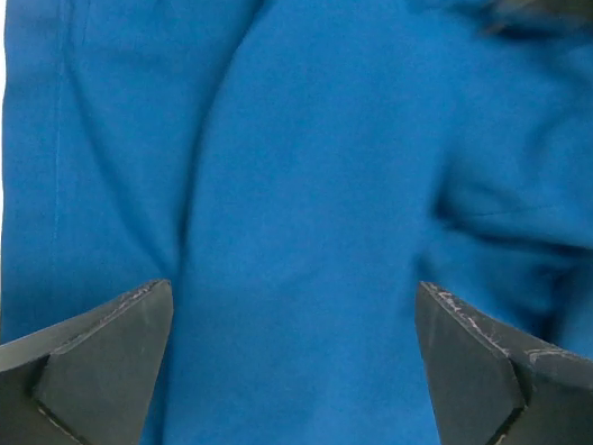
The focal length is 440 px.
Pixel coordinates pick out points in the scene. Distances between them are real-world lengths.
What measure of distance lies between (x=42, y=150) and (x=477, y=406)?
0.826 feet

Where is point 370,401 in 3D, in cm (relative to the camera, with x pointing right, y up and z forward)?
(5.5, -13.4, 32.3)

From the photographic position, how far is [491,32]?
0.34m

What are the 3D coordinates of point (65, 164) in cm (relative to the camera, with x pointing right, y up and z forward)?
(-13.1, 3.3, 25.3)

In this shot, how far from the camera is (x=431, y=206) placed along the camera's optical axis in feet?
1.15

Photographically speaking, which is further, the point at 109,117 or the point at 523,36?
the point at 523,36

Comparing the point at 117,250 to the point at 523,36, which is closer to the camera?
the point at 117,250

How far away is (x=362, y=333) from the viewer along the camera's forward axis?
308 mm

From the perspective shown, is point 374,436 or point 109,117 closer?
point 109,117

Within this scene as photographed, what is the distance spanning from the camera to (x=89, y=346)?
0.10 meters

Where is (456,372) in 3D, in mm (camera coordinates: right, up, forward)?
(39, -36, 104)

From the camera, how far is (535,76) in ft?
1.15

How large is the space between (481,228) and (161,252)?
255 mm

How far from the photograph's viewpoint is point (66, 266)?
0.848ft

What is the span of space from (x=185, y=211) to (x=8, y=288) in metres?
0.11

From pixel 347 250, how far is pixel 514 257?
0.21 m

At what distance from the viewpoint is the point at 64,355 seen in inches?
3.37

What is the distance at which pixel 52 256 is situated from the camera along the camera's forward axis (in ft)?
0.84

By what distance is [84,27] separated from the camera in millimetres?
248

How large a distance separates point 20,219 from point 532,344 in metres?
0.26

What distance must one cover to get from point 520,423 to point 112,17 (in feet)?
0.89
